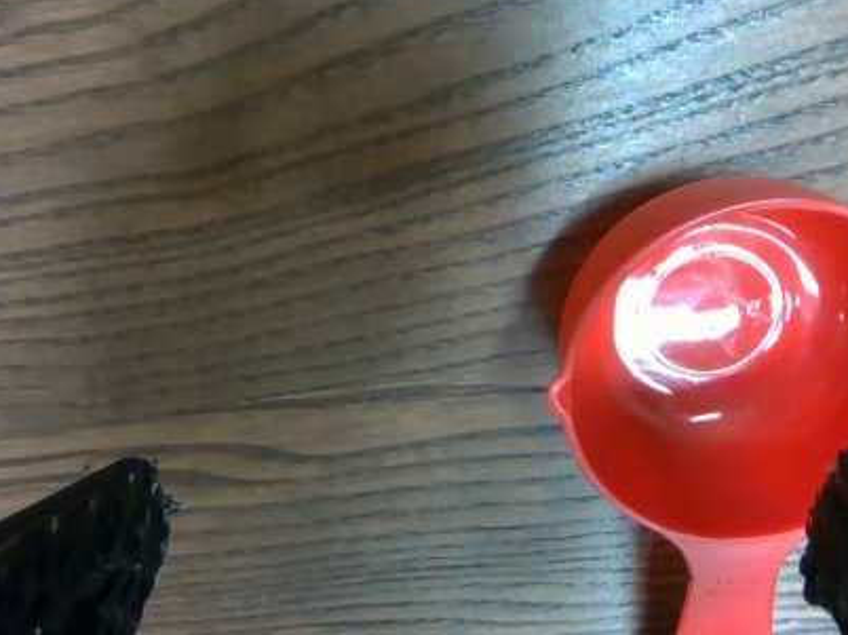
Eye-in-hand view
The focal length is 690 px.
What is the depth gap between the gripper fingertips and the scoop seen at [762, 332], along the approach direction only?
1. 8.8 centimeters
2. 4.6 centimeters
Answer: 2.
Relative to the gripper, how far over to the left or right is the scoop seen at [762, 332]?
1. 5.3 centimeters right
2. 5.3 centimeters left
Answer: 1.
